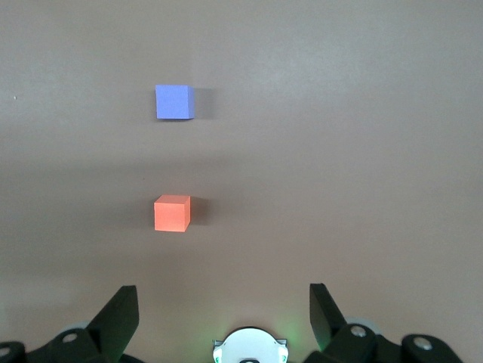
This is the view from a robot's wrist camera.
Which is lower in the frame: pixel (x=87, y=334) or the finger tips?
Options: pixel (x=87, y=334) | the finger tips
pixel (x=87, y=334)
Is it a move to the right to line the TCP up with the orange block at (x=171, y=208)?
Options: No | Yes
No
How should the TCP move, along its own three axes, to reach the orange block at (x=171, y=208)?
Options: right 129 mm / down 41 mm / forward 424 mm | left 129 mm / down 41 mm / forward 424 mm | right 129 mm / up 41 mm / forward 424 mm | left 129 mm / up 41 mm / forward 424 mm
left 129 mm / down 41 mm / forward 424 mm
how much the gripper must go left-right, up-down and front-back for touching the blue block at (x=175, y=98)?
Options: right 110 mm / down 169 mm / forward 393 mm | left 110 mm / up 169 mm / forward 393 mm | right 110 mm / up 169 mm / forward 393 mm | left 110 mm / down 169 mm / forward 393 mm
left 110 mm / up 169 mm / forward 393 mm
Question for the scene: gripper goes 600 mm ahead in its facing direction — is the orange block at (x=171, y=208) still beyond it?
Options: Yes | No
No
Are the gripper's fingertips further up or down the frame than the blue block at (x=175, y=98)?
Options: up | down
down
